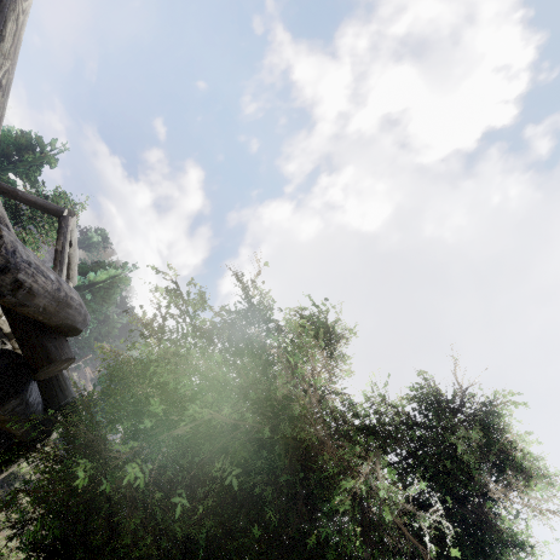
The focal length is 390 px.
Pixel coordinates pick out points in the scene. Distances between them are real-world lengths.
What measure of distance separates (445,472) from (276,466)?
2189 millimetres

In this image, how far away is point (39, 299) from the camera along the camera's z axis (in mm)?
3230

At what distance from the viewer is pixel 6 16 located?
567 cm

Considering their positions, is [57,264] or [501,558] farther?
[57,264]

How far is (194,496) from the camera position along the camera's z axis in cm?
375

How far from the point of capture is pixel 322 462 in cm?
238

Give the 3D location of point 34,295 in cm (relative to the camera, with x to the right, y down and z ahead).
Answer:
(-196, 13, 312)

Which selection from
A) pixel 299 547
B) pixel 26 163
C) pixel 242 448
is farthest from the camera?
pixel 26 163

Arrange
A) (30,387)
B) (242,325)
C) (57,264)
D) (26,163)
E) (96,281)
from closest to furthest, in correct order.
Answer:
(30,387)
(242,325)
(57,264)
(26,163)
(96,281)

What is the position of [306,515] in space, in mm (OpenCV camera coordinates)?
(173, 1529, 2515)

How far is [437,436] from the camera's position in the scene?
510cm

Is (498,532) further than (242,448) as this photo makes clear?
Yes

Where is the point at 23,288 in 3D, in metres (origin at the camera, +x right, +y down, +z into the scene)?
(-1.91, 0.07, 2.90)

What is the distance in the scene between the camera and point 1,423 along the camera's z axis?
4.74 metres

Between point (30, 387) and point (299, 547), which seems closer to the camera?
point (299, 547)

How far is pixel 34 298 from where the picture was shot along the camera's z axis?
10.3 ft

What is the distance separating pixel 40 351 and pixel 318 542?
10.9ft

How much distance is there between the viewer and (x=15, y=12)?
5802 mm

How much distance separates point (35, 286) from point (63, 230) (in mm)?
12680

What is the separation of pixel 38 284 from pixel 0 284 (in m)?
0.41

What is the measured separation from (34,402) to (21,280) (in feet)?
9.22

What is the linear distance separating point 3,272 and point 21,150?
33.2 m

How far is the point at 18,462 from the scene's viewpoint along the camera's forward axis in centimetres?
724
